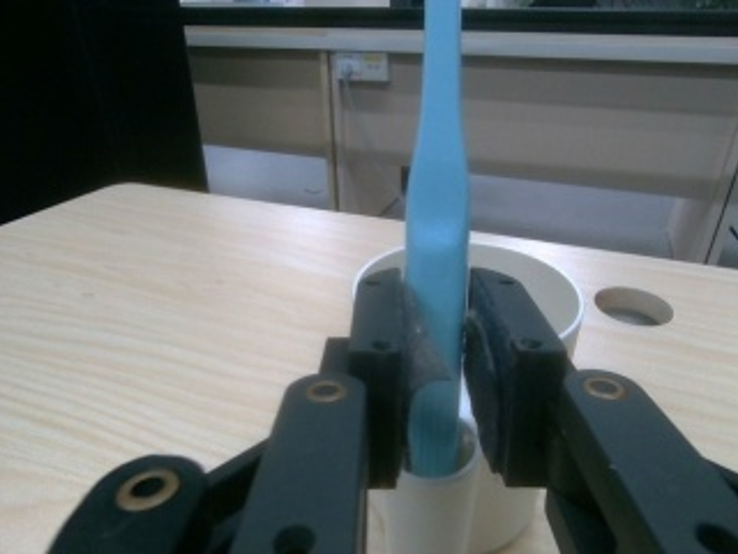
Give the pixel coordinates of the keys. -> keys not found
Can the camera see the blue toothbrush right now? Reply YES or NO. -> YES
